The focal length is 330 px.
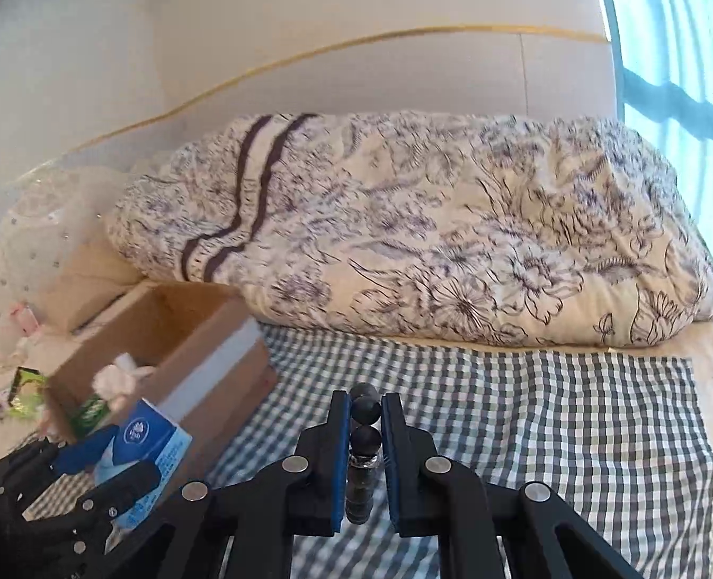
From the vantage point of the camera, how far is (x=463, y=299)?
41.3 centimetres

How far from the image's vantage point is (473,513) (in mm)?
52

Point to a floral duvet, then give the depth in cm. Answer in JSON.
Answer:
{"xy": [445, 237], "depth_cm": 50.4}

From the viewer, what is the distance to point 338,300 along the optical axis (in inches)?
19.06

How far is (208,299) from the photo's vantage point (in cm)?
41.2

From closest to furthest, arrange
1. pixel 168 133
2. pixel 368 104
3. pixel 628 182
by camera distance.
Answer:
pixel 628 182 < pixel 368 104 < pixel 168 133

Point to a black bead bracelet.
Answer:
(365, 459)

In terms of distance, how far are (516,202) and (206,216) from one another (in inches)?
30.63

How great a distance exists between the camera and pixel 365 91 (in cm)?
105.9

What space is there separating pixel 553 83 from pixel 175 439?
4.108 feet

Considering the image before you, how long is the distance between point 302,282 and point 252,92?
1178 mm

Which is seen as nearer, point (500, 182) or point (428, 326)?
point (428, 326)

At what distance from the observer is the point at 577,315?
1.123 ft

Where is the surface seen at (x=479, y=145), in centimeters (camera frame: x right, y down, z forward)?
(24.5, -29.7, 58.4)

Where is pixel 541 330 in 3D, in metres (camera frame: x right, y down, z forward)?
(0.236, 0.049, 0.368)

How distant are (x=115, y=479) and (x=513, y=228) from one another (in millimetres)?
550

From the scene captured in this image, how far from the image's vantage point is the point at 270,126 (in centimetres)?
82.8

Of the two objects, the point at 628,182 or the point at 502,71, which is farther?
the point at 502,71

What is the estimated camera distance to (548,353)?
13.95 inches
